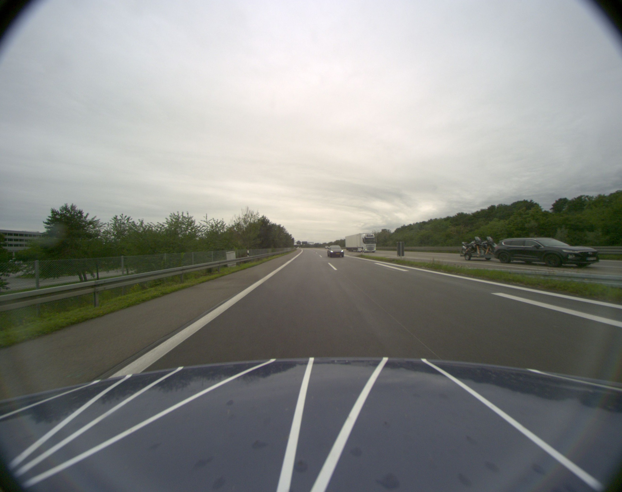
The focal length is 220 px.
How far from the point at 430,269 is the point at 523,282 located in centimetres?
525

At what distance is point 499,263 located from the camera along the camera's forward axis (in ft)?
50.2

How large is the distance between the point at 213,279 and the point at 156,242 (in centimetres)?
1385

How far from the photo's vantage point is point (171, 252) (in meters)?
20.1

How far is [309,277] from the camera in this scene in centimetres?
1174

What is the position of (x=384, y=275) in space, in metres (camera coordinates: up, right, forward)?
(-1.42, 3.84, 11.59)

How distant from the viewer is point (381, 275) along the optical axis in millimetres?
11459

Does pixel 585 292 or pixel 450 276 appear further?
pixel 450 276

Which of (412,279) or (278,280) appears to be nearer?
(412,279)

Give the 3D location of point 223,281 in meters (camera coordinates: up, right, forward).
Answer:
(-1.72, -4.55, 11.21)

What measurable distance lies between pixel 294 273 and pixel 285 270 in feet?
7.31

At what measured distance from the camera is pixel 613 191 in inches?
1626

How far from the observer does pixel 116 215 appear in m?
37.6

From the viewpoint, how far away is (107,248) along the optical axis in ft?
114

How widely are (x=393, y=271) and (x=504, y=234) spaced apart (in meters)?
22.8

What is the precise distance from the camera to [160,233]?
2175 cm

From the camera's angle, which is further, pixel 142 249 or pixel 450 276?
pixel 142 249

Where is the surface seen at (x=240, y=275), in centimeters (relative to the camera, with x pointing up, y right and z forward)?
(-169, -446, 1351)

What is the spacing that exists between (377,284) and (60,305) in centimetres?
946

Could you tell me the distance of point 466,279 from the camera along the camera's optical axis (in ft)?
31.5

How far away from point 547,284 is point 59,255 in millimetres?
44337

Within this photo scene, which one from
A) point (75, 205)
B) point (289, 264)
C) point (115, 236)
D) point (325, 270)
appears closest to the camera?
point (325, 270)

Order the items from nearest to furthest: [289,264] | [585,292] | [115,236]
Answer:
1. [585,292]
2. [289,264]
3. [115,236]
